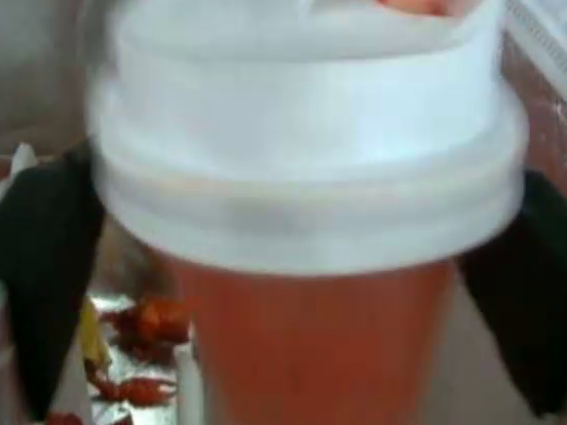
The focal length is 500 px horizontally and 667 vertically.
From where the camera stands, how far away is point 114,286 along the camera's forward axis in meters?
0.42

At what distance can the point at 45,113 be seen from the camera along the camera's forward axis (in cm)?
27.3

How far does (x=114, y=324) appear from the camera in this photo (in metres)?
0.41

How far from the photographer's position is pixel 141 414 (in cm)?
39.8

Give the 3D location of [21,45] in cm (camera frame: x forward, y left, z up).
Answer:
(24.1, 13.6, 6.5)

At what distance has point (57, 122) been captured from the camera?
11.02 inches

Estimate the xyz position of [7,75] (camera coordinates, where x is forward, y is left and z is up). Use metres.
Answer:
(0.252, 0.149, 0.055)

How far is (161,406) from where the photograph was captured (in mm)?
407

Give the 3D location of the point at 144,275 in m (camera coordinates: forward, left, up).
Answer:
(0.432, 0.122, -0.041)

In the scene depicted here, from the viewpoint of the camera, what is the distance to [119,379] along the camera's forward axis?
1.320 ft

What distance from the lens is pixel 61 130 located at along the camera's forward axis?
286 millimetres

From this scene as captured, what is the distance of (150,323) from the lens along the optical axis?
406mm
